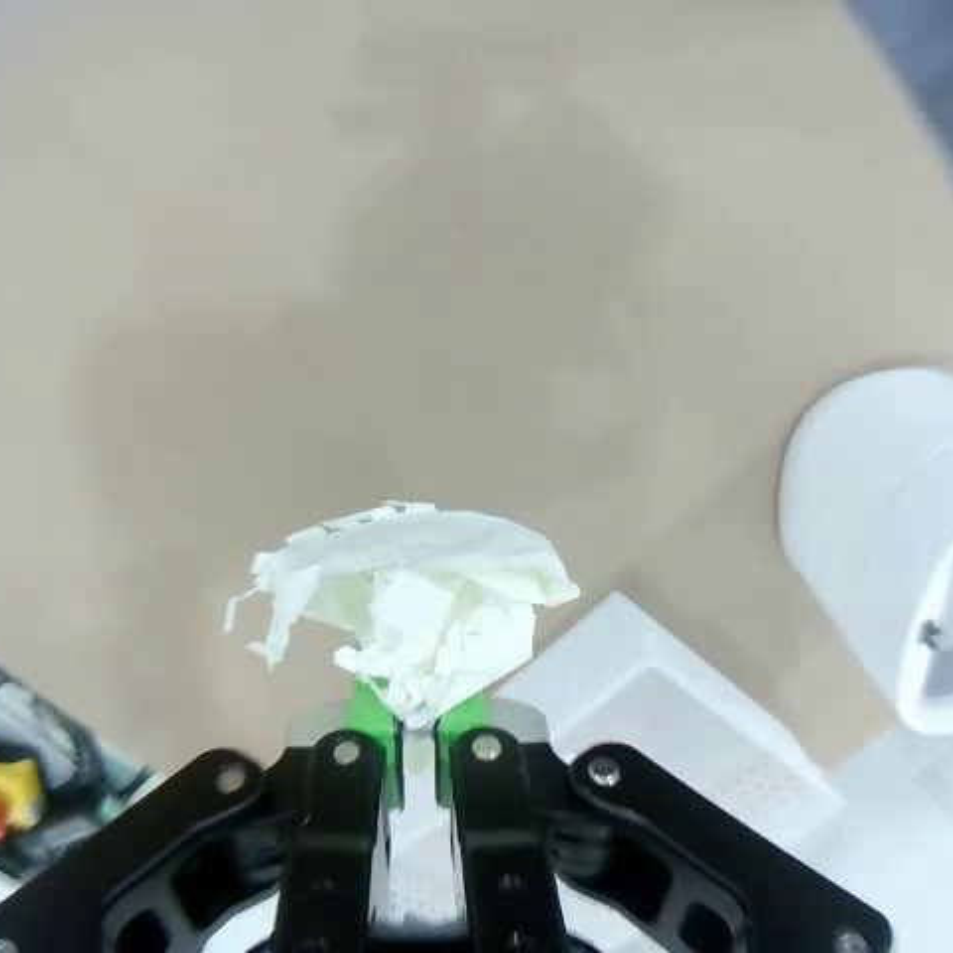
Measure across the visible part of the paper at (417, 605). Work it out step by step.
True size: about 4.8 cm
Opposite edges: (284, 547), (531, 655)
Size in pixels = sqrt((531 - 284)^2 + (655 - 547)^2) = 270 px
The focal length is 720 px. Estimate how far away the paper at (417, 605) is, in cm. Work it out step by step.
Depth = focal length * true size / size in pixels = 720 * 4.8 / 270 = 12.8 cm
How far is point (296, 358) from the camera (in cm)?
31.5
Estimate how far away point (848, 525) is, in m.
0.295
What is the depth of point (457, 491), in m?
0.351
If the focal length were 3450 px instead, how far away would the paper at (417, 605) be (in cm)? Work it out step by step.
Depth = focal length * true size / size in pixels = 3450 * 4.8 / 270 = 61.3 cm
